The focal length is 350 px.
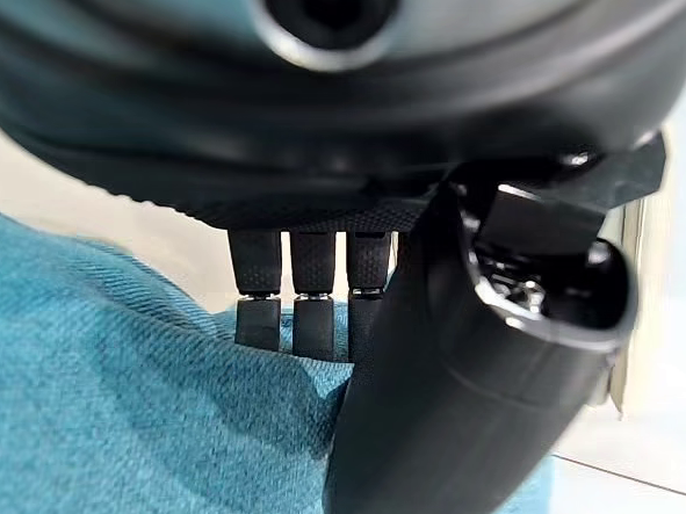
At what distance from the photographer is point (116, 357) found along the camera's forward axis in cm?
9.5

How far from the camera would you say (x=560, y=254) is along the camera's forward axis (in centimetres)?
6.2

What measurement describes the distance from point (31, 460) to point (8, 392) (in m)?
0.017

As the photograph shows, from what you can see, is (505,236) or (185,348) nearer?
(505,236)

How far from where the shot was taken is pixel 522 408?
0.190ft

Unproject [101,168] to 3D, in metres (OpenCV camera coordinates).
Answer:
(-0.045, -0.016, 0.067)

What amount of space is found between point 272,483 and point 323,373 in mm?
30

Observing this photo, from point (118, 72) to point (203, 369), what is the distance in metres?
0.070

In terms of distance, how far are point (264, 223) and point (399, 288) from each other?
0.127 feet

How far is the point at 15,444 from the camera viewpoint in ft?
0.264

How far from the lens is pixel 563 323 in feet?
0.177

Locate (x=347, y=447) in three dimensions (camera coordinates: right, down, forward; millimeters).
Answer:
(1, 47, 85)

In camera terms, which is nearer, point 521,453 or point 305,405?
point 521,453

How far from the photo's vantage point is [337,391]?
0.096m

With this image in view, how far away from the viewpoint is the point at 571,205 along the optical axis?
58 mm

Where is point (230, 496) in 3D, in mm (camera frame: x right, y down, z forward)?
(-29, 61, 88)

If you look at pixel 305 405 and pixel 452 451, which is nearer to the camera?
pixel 452 451

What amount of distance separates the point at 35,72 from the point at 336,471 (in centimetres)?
9.8

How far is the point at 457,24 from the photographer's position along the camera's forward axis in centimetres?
4.6

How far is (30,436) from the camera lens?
0.270 feet

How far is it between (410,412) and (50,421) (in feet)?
0.282
